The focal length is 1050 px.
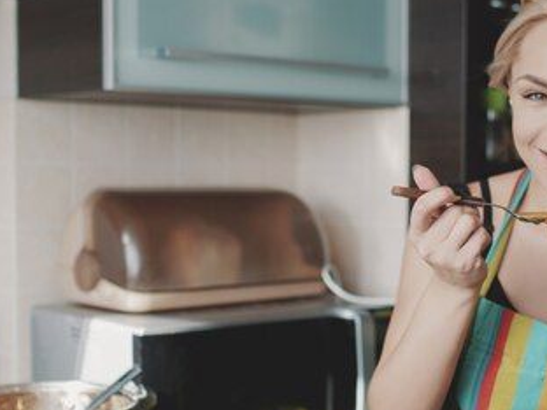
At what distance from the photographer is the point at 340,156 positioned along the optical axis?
2.16m

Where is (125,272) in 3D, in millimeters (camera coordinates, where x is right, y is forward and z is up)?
(-246, 1778, -113)

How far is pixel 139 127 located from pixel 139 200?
23 centimetres

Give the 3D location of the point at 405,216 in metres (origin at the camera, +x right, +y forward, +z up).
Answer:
(0.26, 2.02, -0.02)

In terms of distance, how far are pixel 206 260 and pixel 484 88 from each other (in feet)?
1.94

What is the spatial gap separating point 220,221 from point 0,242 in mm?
384

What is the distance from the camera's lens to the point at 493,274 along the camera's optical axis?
53.7 inches

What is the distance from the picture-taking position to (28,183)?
189 cm

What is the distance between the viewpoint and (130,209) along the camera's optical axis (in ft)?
5.98

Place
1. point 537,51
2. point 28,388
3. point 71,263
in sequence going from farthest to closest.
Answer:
point 71,263
point 28,388
point 537,51

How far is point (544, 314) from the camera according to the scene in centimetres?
136

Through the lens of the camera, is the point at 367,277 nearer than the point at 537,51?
No

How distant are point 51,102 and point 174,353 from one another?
0.56 metres

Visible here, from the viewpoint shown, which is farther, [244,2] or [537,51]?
[244,2]

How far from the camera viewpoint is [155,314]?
5.81ft

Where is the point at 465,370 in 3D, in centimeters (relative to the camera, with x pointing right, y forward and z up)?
(25, 134, -21)

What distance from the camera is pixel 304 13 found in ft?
6.00

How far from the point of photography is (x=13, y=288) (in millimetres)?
1885

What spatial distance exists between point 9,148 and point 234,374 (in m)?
0.58

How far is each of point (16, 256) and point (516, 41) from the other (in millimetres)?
982

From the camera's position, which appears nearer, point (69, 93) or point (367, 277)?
point (69, 93)

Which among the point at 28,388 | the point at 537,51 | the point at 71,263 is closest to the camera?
the point at 537,51

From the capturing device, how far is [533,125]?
50.4 inches
